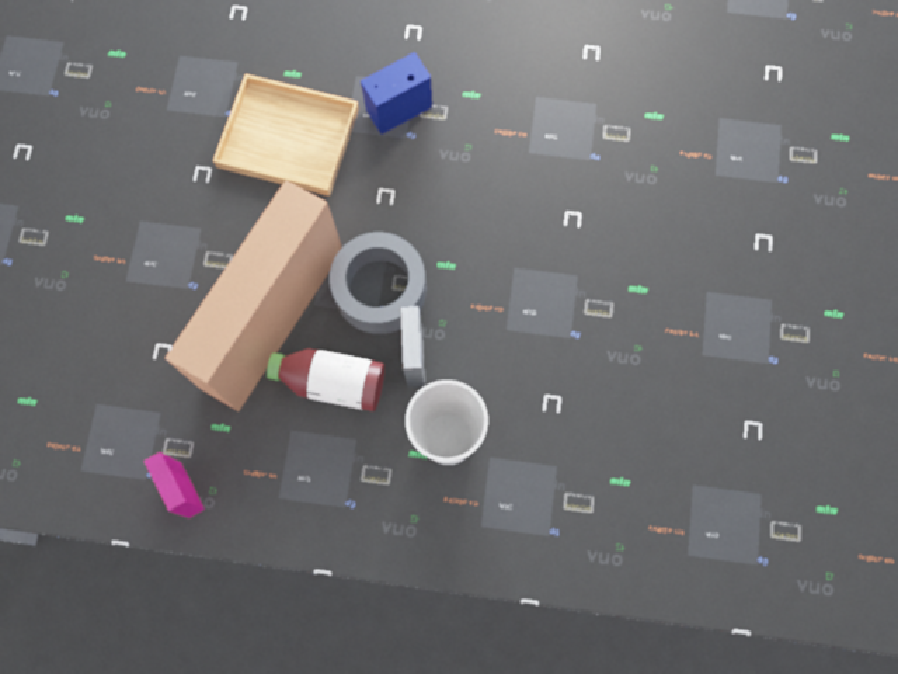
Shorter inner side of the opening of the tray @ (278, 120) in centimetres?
12.1
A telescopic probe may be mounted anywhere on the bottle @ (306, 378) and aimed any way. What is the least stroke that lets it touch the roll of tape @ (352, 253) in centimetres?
4.2
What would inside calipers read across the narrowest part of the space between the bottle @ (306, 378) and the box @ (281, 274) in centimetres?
0.6
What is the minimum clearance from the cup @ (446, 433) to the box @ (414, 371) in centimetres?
2.8
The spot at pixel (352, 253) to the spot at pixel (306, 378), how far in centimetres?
16.2
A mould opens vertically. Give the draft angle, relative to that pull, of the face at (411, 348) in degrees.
90
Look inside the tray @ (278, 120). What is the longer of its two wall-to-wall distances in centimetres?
14.6
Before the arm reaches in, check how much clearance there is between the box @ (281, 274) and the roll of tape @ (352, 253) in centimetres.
1.1
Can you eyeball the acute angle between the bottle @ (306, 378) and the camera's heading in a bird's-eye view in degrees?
75
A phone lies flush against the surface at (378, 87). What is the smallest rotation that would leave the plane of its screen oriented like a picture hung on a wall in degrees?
90
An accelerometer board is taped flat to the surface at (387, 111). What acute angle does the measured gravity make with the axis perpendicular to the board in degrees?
90
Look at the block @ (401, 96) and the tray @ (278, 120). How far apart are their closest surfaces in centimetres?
1.0
